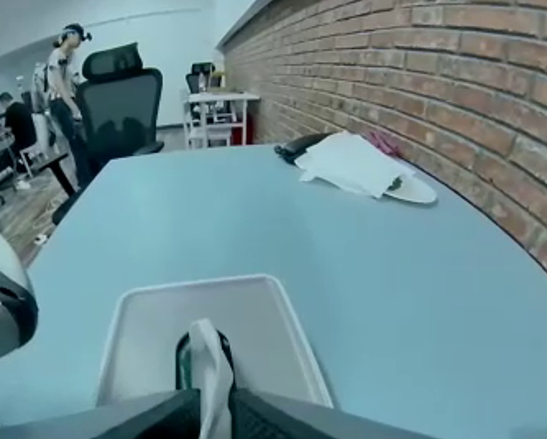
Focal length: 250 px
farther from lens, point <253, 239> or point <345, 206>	point <345, 206>
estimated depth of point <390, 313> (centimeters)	23
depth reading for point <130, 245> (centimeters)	28
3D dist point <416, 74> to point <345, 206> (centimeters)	50
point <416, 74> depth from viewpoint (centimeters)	61
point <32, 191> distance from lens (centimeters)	216
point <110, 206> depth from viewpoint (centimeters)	37
